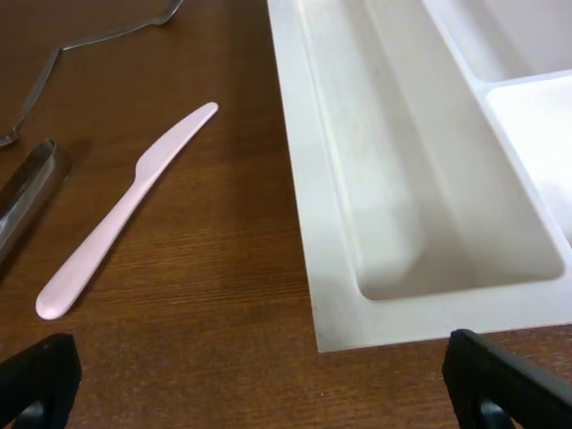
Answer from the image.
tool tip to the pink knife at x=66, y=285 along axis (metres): 0.11
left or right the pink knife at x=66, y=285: left
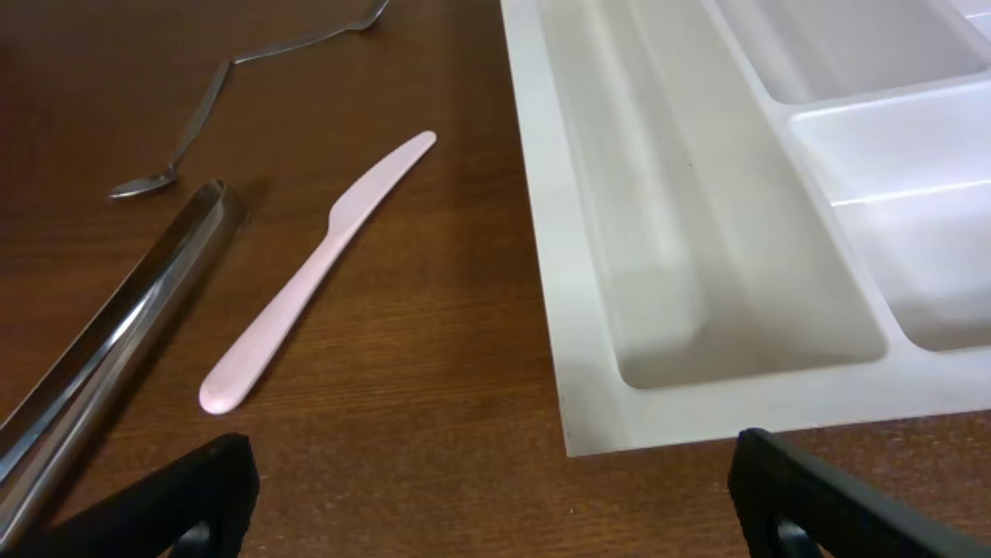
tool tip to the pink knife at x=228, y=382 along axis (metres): 0.10
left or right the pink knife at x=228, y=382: left
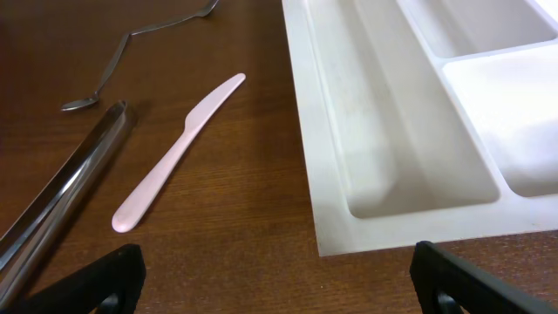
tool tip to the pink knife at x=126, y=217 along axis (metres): 0.10
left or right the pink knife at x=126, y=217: left
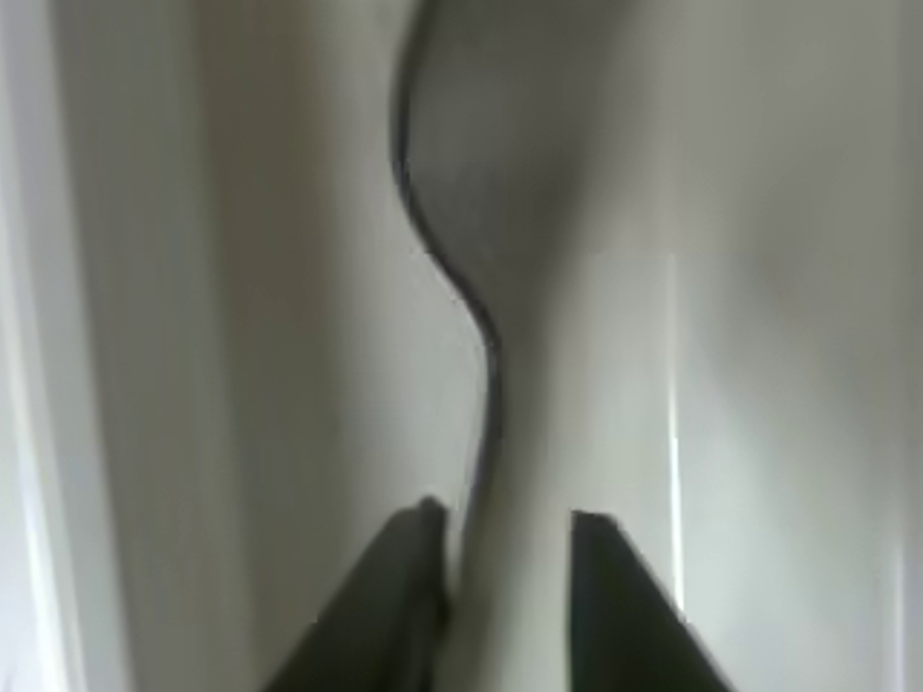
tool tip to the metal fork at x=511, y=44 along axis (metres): 0.08
